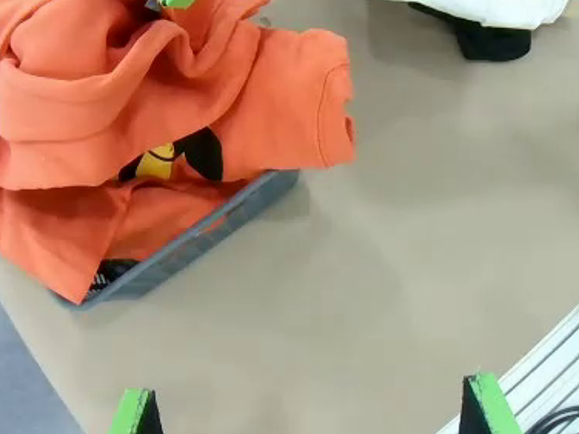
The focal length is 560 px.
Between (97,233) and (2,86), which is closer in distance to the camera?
(2,86)

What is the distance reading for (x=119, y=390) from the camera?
0.475 meters

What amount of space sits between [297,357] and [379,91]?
0.259 metres

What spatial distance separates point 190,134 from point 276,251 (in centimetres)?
15.5

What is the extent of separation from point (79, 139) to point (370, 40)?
333mm

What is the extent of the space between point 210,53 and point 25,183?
140 mm

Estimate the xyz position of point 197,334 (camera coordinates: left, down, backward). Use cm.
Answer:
(8.2, 10.4, -48.3)

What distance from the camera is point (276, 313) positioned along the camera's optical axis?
19.12 inches

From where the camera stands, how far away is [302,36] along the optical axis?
1.145ft

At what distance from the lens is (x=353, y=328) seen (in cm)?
48.2

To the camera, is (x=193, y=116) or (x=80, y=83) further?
(x=193, y=116)

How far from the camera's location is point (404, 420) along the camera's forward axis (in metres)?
0.467

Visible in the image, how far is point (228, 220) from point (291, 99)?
129mm

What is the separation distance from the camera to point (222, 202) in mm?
406

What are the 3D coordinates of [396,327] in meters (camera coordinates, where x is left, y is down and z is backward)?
(-0.094, 0.098, -0.481)

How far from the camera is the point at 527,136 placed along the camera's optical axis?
0.510 meters

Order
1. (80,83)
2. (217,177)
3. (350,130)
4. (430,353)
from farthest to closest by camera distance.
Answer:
(430,353), (217,177), (350,130), (80,83)

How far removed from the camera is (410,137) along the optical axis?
0.511 m

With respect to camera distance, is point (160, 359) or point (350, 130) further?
point (160, 359)

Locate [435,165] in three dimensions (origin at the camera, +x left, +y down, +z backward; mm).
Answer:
(-135, -48, -506)

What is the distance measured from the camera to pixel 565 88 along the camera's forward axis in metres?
0.519

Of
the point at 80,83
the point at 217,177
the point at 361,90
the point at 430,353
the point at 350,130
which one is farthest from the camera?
the point at 361,90

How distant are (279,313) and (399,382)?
0.124 m
